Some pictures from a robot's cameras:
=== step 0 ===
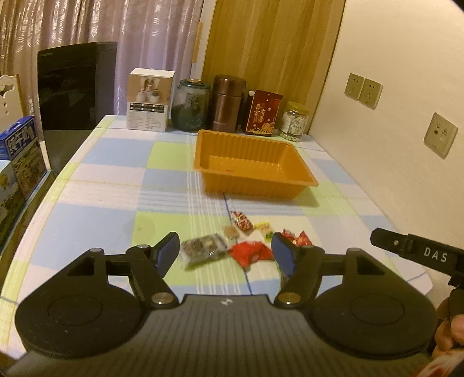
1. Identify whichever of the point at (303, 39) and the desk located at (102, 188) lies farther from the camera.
the point at (303, 39)
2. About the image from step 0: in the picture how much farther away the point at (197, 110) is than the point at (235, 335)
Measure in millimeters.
616 mm
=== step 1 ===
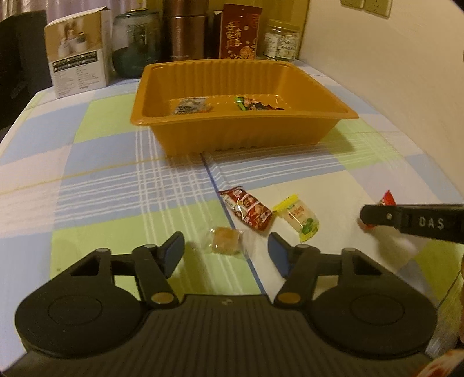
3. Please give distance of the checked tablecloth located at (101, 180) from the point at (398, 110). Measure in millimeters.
594 mm
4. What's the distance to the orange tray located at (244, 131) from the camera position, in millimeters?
230 mm
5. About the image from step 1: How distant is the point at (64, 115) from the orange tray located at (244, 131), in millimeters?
335 mm
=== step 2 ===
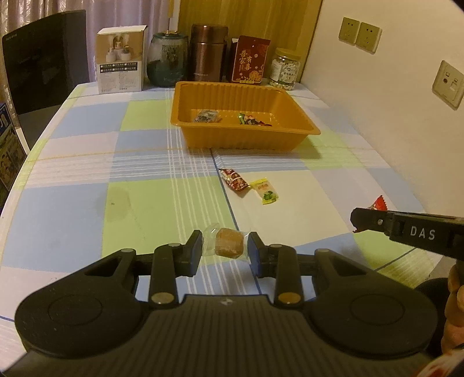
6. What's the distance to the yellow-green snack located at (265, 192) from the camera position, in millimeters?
314 mm
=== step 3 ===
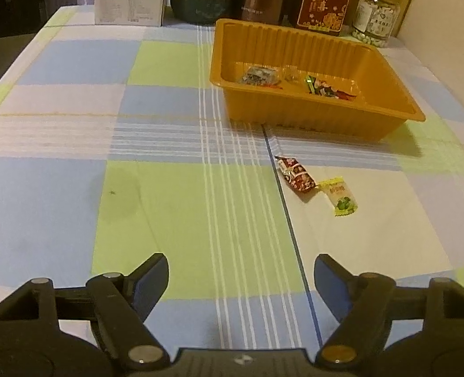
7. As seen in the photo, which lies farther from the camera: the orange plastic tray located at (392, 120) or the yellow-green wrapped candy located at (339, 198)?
the orange plastic tray
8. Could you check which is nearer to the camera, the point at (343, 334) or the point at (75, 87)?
the point at (343, 334)
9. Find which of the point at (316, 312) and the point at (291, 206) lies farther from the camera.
the point at (291, 206)
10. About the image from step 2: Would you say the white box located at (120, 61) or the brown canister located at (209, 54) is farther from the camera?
the brown canister
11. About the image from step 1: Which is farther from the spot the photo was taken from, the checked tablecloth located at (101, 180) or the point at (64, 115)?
the point at (64, 115)
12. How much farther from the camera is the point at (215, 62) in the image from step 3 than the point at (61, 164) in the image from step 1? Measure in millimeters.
140 mm
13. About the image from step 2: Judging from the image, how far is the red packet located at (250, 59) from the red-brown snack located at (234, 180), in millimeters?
475 mm
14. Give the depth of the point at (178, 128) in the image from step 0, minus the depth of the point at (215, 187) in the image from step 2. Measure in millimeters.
368 mm
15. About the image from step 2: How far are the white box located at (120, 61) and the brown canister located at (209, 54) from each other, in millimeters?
252 mm
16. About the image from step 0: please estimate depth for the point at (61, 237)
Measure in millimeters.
274 mm
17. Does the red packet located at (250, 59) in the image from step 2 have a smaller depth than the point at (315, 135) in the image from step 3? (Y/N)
N
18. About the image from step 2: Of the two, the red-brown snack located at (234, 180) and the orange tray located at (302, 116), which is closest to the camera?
the red-brown snack
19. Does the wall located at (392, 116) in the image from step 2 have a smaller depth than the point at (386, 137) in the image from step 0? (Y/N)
Y
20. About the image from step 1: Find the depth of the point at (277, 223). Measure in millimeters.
192 mm
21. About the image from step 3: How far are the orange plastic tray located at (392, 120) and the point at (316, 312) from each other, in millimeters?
255 mm
